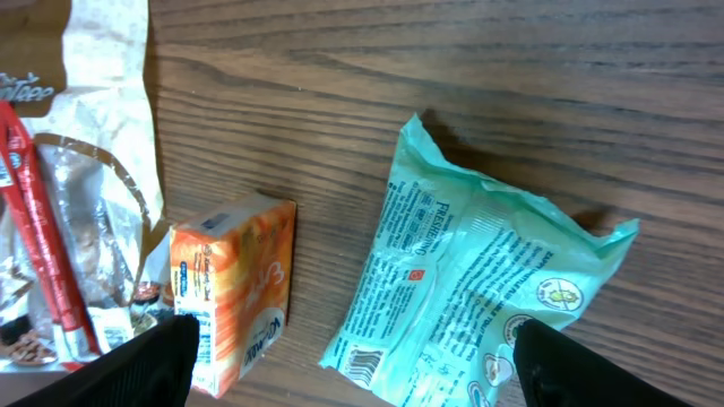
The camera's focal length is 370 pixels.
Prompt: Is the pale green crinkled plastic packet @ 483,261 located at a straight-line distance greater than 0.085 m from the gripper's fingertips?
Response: No

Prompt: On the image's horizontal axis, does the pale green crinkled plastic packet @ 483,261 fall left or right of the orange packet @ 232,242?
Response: right

